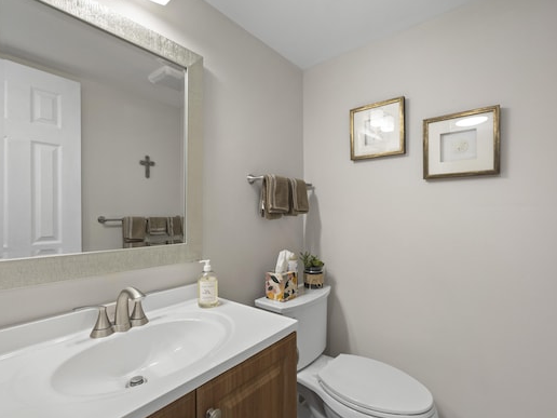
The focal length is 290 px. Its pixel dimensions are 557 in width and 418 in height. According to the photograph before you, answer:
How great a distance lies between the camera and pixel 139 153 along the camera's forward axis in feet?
3.64

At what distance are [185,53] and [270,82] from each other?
589 millimetres

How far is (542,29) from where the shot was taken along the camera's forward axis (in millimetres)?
1259

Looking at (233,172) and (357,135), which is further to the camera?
(357,135)

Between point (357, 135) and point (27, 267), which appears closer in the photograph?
point (27, 267)

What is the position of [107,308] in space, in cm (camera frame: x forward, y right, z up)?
(93, -55, -32)

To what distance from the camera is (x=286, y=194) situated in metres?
1.59

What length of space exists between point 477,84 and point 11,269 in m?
1.92

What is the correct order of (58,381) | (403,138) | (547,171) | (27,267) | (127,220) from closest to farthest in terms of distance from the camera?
(58,381) → (27,267) → (127,220) → (547,171) → (403,138)

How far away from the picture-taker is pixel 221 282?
1388 millimetres

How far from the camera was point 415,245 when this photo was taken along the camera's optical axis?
156 centimetres

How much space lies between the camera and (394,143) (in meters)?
1.60

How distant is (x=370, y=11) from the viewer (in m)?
1.44

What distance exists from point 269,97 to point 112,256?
117 centimetres

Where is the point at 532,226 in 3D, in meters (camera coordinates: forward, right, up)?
(1.28, 1.08, -0.07)

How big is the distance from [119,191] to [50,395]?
0.65 meters

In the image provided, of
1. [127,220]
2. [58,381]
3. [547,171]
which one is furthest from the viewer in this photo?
[547,171]

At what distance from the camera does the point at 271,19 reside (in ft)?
4.85

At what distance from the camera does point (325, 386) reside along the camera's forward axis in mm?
1309

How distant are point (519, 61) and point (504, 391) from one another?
1.45 meters

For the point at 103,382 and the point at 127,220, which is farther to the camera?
the point at 127,220

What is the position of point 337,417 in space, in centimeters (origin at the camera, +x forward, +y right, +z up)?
(124, 25, -88)

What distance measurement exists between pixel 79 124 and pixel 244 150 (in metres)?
0.74
